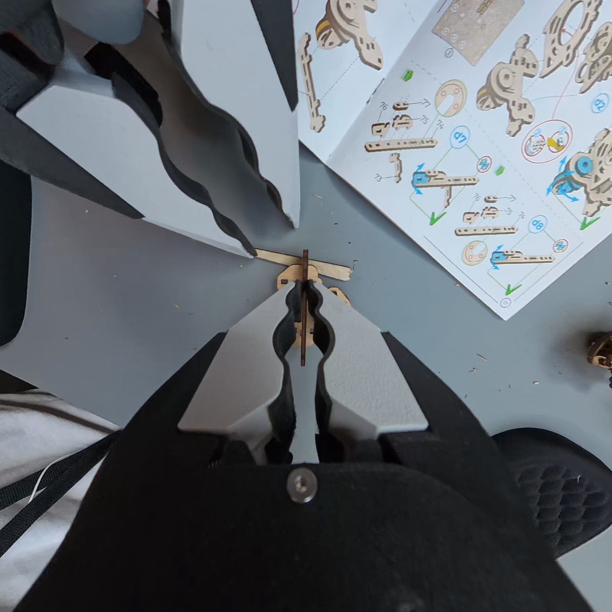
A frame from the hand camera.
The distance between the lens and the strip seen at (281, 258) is 163 mm.
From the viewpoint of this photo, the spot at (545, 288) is 161 mm away.
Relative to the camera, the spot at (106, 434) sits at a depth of 267 mm.
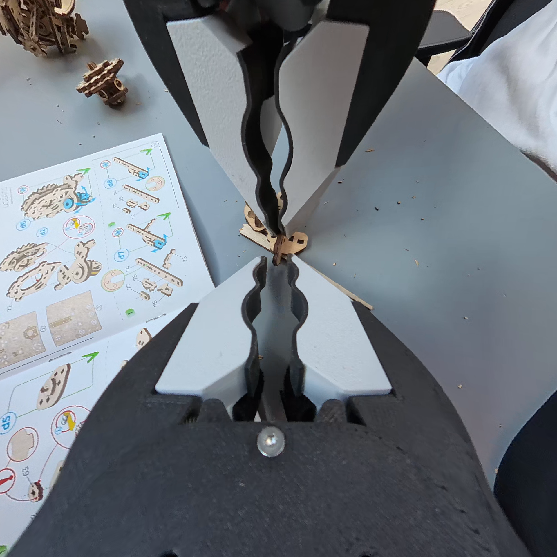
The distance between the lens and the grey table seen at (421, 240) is 168 mm.
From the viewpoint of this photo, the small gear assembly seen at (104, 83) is 182 mm away.
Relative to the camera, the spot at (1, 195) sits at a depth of 179 mm.
